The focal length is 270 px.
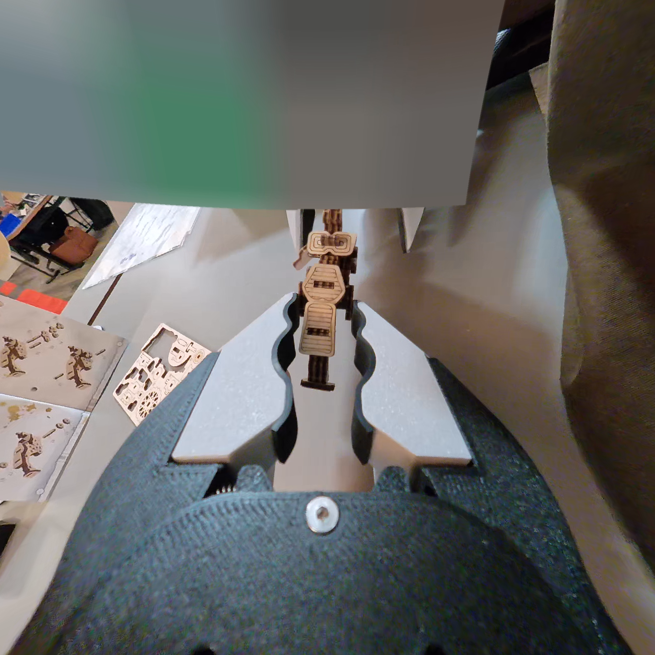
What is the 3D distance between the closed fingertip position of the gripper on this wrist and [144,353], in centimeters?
26.0

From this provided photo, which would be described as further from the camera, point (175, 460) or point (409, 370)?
point (409, 370)

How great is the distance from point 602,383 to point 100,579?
0.151 meters

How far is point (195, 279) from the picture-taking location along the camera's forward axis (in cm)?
33.8

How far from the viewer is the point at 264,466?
71mm

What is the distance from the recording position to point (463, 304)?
16.6 cm

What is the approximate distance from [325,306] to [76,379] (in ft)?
1.102

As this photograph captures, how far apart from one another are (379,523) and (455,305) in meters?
0.145

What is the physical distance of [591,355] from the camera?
105 mm

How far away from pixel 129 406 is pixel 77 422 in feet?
0.254

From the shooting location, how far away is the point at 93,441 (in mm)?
278

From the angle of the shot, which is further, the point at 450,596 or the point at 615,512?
the point at 615,512

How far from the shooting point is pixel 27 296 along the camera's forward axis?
2329 mm

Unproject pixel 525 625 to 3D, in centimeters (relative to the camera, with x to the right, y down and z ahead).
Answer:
(2.8, 4.2, 3.9)

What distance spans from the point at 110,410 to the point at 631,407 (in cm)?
39.1

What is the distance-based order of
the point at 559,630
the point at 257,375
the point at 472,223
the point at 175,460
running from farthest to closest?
1. the point at 472,223
2. the point at 257,375
3. the point at 175,460
4. the point at 559,630

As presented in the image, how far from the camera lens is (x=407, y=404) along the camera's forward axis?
77 millimetres

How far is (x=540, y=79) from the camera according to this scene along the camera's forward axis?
222 millimetres

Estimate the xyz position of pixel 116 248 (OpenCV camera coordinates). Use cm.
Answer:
(-42.6, -15.9, 55.4)

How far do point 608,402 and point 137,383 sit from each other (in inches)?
13.94

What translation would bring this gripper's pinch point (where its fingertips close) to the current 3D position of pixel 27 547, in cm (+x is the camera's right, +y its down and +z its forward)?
(-27.0, 21.3, 9.5)

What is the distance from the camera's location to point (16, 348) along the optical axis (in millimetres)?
277

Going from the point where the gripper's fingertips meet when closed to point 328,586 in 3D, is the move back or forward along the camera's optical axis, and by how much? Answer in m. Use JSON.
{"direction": "back", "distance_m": 0.111}

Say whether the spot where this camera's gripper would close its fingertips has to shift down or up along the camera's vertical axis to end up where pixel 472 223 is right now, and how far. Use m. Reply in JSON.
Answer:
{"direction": "up", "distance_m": 0.057}

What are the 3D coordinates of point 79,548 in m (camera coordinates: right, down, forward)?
(-0.044, 0.039, 0.049)

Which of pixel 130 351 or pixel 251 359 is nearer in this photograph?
pixel 251 359

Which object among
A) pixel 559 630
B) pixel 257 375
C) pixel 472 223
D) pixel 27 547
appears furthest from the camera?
pixel 27 547
